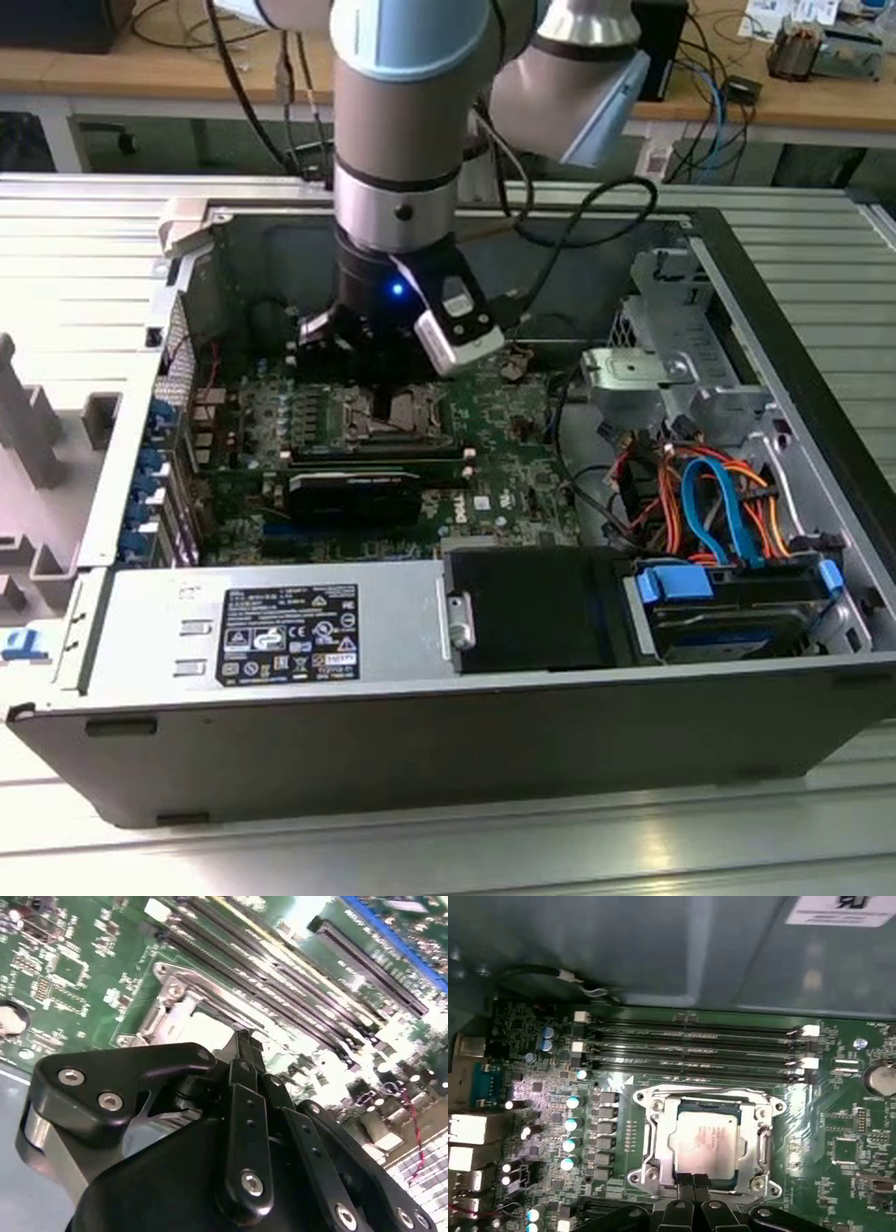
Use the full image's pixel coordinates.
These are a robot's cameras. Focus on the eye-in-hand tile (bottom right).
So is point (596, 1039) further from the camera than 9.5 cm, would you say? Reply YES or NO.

YES.

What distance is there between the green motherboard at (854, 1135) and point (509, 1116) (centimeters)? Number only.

23.5

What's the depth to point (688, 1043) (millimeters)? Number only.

191

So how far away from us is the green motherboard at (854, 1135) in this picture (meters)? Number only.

0.182

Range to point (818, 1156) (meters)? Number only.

0.183

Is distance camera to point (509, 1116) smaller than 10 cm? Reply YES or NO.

NO.

